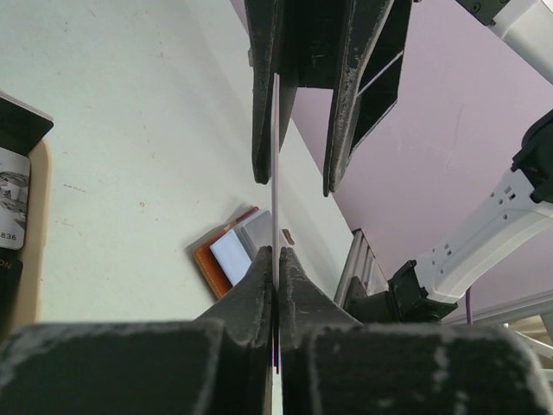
### Does the gap between the lens and point <187, 289> exceed 51 centimeters? (yes/no)
No

### Which is the closer of the two, point <70, 134> or point <402, 201>? Use a full sentence.
Looking at point <70, 134> and point <402, 201>, what sits nearer the lens is point <70, 134>.

### Could you tell me how far apart point <96, 142> and point <333, 104> really are? Use a full sentence.
The estimated distance from point <333, 104> to point <96, 142> is 22.2 centimeters.

### Is point <87, 51> farther from the camera than point <333, 104>, or is it the other way around? Use a full sentence.
In this photo, of point <87, 51> and point <333, 104>, the more distant one is point <87, 51>.

### What's the depth of point <98, 120> in this frame? Use a full sentence.
The camera depth at point <98, 120> is 30.0 centimeters.

### How much distance separates the camera from point <96, 142>? Use a full sentence.
From the viewpoint of this photo, point <96, 142> is 28.8 centimeters away.

### I need the actual distance from point <87, 51> to point <187, 289>, not the on-screen one. Use a full sentence.
Between point <87, 51> and point <187, 289>, the distance is 22.3 centimeters.

